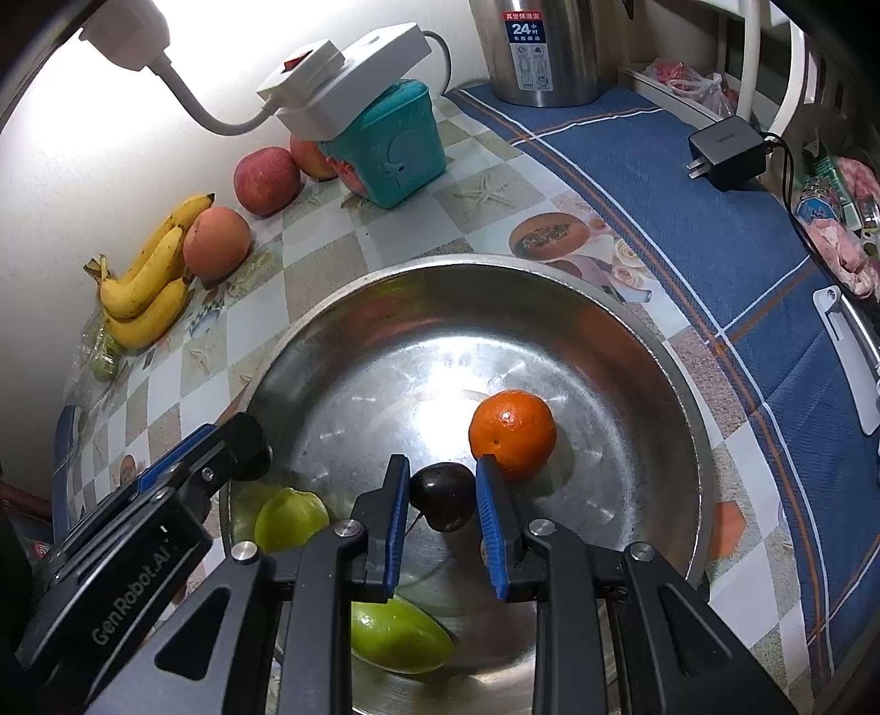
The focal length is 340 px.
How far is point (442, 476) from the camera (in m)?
0.121
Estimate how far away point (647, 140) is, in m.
0.204
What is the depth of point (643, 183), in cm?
18.6
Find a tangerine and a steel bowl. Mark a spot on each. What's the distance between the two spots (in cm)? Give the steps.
Tangerine: pixel (512, 432), depth ≈ 12.4 cm
Steel bowl: pixel (649, 352), depth ≈ 11.8 cm
Difference in the image plane ≈ 6.6 cm
Depth difference = 12.4 − 11.8 = 0.6 cm
Total distance = √(difference in the image plane² + depth difference²) = √(6.6² + 0.6²) = 6.6 cm
